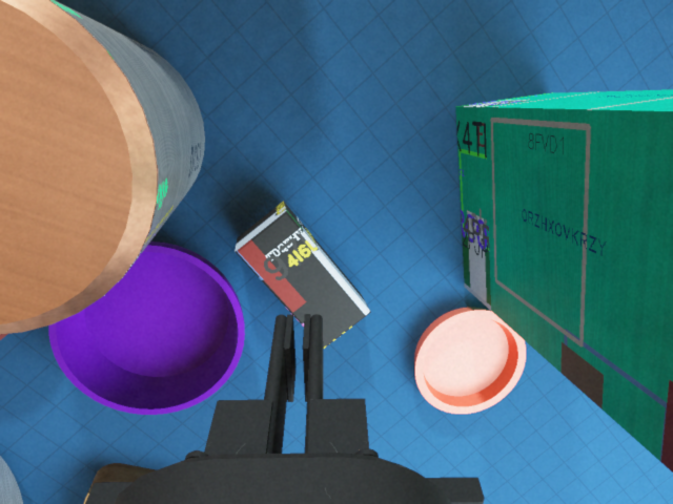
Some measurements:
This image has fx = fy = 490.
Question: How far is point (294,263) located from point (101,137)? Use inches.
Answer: 4.4 inches

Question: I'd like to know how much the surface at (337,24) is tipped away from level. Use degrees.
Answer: 0°

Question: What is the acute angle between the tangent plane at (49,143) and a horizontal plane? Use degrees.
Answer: 0°

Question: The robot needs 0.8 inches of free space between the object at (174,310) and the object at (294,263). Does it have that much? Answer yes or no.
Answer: No

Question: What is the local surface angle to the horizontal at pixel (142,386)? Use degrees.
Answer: 69°

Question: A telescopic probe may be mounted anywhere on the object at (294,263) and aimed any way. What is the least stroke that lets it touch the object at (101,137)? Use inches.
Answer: 1.1 inches

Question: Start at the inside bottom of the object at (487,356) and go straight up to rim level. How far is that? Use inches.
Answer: 0.3 inches

